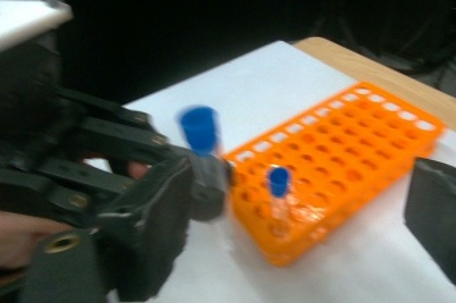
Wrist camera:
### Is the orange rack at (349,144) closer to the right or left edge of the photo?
right

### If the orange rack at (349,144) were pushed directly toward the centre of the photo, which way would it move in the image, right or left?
left

